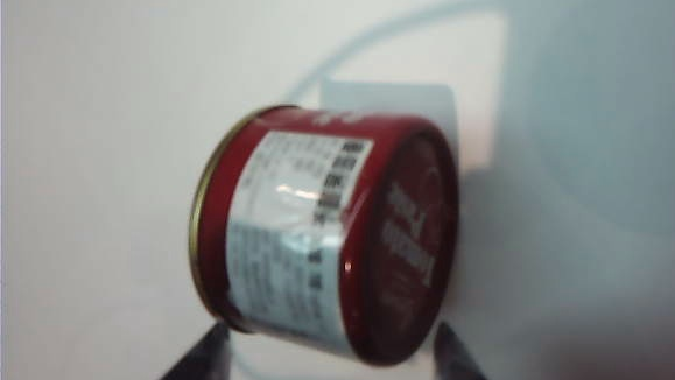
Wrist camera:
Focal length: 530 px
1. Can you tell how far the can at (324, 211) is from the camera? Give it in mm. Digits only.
90
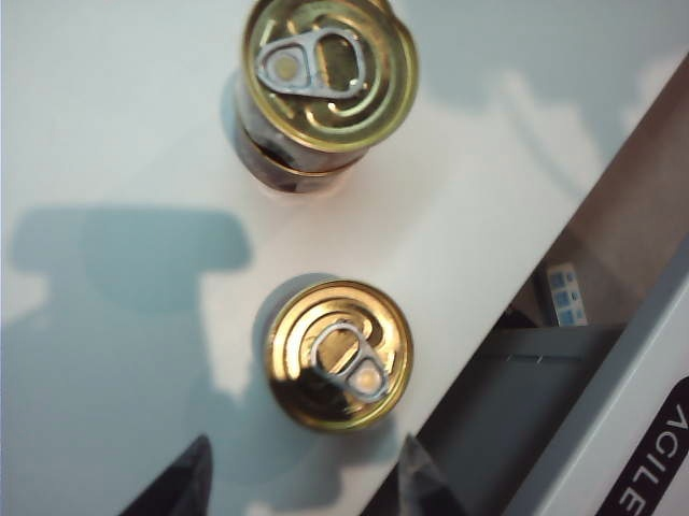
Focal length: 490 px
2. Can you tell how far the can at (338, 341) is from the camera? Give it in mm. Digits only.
176
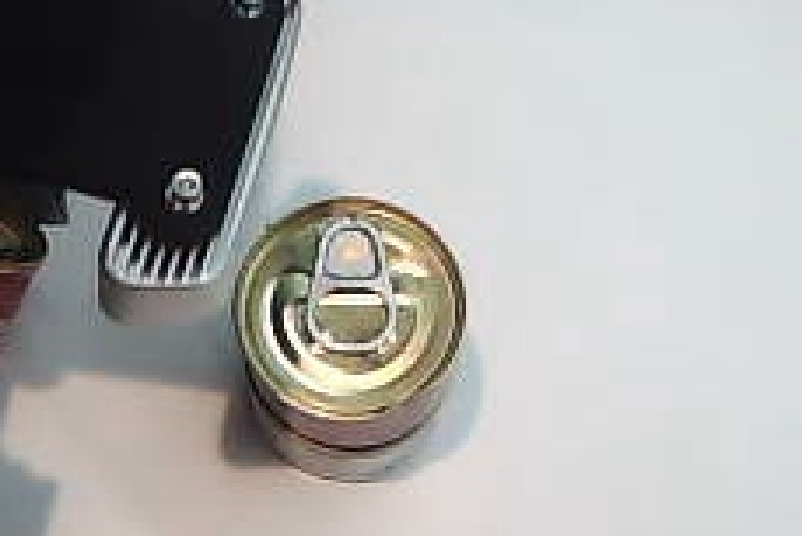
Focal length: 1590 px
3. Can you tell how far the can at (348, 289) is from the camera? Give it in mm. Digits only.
368
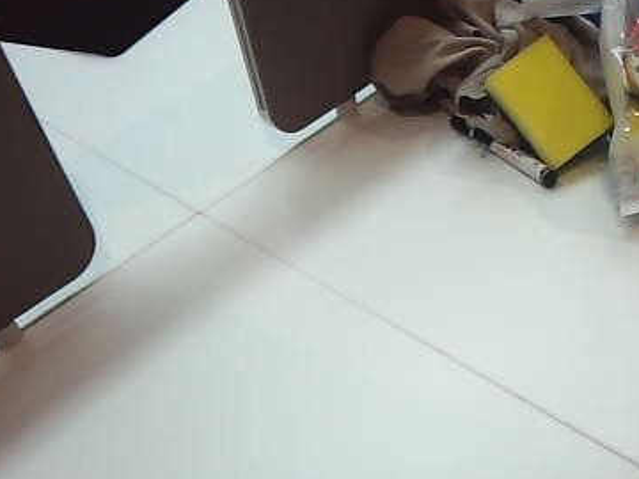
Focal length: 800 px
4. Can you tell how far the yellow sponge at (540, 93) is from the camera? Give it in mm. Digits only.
733
